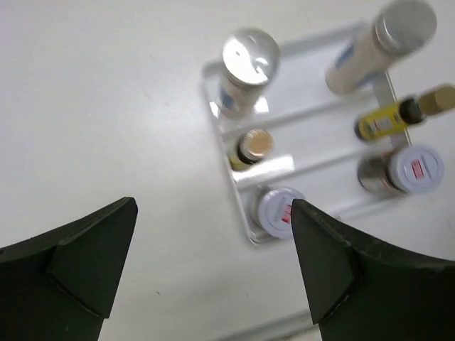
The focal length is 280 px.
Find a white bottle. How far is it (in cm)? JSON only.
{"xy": [402, 28], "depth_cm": 28.9}
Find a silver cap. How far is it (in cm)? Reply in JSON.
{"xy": [250, 50], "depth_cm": 28.0}
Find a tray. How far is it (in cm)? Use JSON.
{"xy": [318, 152], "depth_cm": 43.3}
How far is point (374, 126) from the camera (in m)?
0.388
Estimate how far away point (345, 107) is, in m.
0.439
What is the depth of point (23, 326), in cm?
7.1
